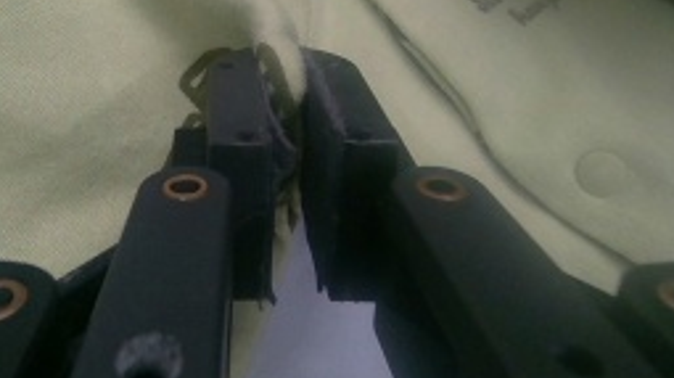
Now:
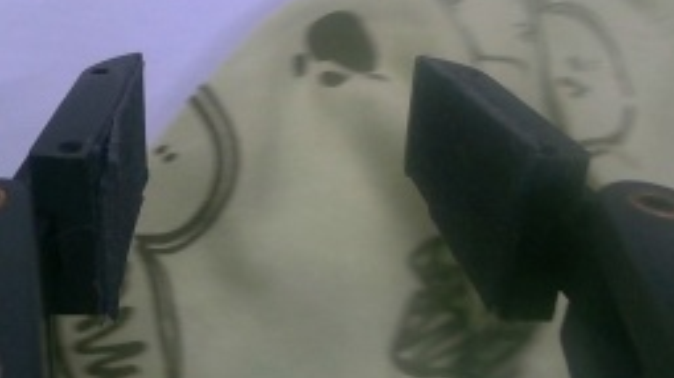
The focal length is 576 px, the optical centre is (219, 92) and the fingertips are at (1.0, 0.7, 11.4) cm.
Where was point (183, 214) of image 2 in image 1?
out of view
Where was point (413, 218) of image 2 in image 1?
[184, 36]
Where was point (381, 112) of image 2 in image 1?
out of view
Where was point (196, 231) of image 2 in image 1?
out of view
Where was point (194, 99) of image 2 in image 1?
out of view
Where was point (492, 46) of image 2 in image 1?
out of view
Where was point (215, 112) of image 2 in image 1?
out of view
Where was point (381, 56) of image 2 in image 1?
out of view
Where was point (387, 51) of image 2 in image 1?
out of view
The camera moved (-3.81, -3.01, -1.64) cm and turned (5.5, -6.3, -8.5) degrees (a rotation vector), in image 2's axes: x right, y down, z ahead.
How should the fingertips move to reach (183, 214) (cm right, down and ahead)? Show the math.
In image 1: out of view, so can't triangulate
Depth by eye ≈ 11.9 cm
Right of the camera = (x - centre x) * depth / focal length = (183 - 219) * 11.9 / 576 = -0.7 cm
Down from the camera = (y - centre y) * depth / focal length = (214 - 92) * 11.9 / 576 = 2.5 cm
From the fingertips = (right, down, depth) - fingertips = (-0.7, 2.5, 11.9) - (1.0, 0.7, 11.4) = (-1.7, 1.8, 0.5) cm
Is that point where the fingertips would close? no
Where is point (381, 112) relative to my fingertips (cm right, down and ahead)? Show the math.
In image 1: out of view, so can't triangulate
Depth by eye ≈ 13.0 cm
Right of the camera = (x - centre x) * depth / focal length = (381 - 219) * 13.0 / 576 = 3.7 cm
Down from the camera = (y - centre y) * depth / focal length = (112 - 92) * 13.0 / 576 = 0.5 cm
From the fingertips = (right, down, depth) - fingertips = (3.7, 0.5, 13.0) - (1.0, 0.7, 11.4) = (2.7, -0.2, 1.6) cm
Is that point where the fingertips would close? no
